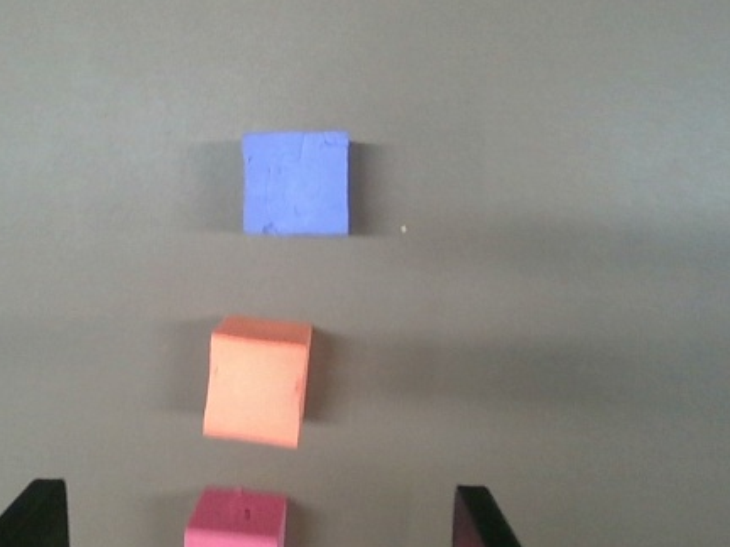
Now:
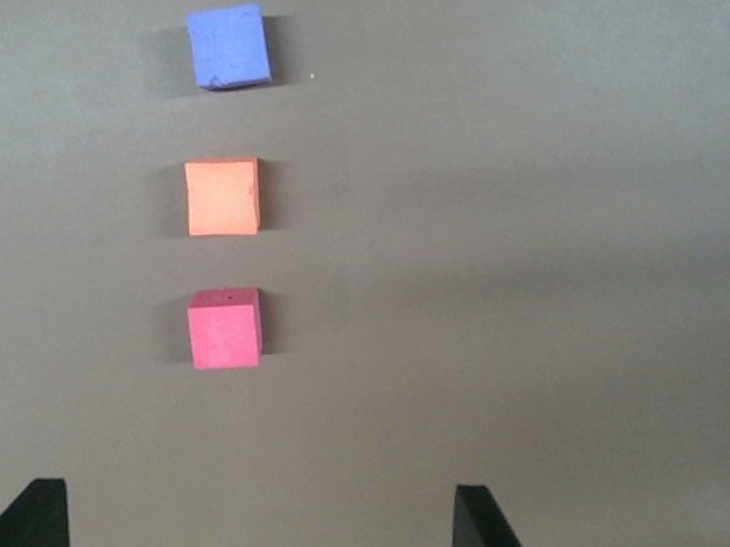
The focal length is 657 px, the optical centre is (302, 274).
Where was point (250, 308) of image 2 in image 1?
[273, 540]
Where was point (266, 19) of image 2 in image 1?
[354, 149]
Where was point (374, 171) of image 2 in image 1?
[470, 365]
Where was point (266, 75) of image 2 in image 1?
[341, 228]
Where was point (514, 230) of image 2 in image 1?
[656, 472]
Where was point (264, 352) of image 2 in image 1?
out of view
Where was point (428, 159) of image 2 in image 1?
[548, 360]
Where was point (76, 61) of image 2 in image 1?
[92, 166]
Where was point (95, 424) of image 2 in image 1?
out of view
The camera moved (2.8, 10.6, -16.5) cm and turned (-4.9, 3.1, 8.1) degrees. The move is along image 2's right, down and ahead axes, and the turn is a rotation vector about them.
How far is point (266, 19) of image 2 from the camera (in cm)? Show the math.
Same point in image 1: (354, 149)
Lens distortion: small
Without the rotation = (354, 149) rotated by (4.9, -3.1, -8.1) degrees = (297, 86)
Disparity in y = 86 - 19 = 67 px
Pixels from centre = 86 - 274 = -188 px
Depth = (focal length * move down - pixels from centre * move ahead) / disparity = (657 * 10.6 - (-188) * (-16.5)) / 67 = (6964.2 - 3102) / 67 = 3862.2 / 67 = 57.6 cm
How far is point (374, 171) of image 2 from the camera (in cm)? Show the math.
Same point in image 1: (470, 365)
Lens distortion: small
Without the rotation = (470, 365) rotated by (4.9, -3.1, -8.1) degrees = (439, 286)
Disparity in y = 286 - 171 = 115 px
Pixels from centre = 286 - 274 = 12 px
Depth = (focal length * move down - pixels from centre * move ahead) / disparity = (657 * 10.6 - 12 * (-16.5)) / 115 = (6964.2 - (-198)) / 115 = 7162.2 / 115 = 62.3 cm
